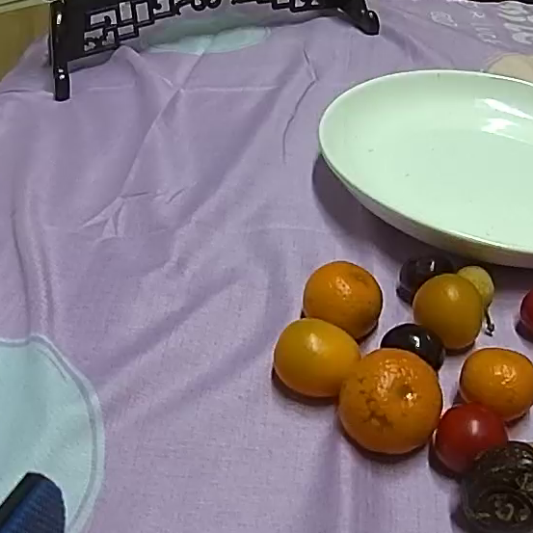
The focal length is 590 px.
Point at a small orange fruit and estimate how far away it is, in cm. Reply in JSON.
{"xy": [390, 393], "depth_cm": 23.9}
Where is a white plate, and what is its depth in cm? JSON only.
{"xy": [487, 167], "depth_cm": 41.7}
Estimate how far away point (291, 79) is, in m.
0.540
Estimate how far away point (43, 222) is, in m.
0.388
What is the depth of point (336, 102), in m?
0.429
